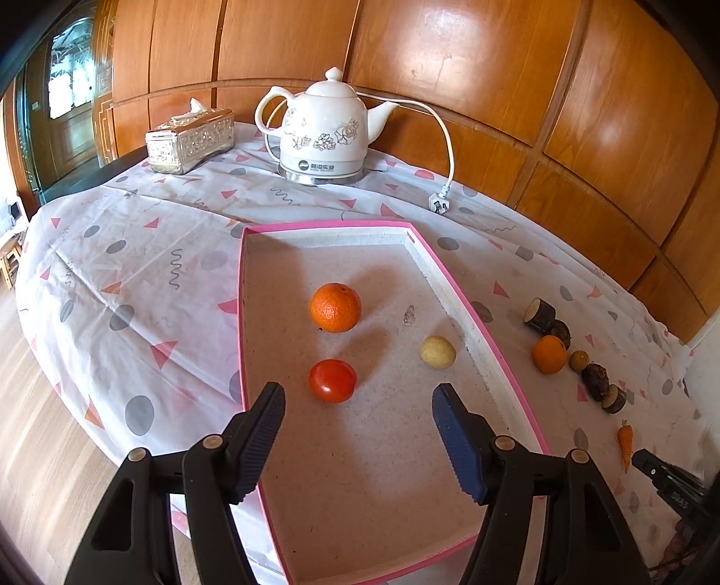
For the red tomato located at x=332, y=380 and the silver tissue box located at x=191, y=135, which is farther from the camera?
silver tissue box
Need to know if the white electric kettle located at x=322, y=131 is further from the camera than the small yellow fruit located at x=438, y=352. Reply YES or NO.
YES
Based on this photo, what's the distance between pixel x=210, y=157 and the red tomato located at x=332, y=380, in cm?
52.3
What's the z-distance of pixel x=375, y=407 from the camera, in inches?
7.2
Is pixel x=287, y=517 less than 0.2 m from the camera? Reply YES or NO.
YES
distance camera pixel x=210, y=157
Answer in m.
0.432
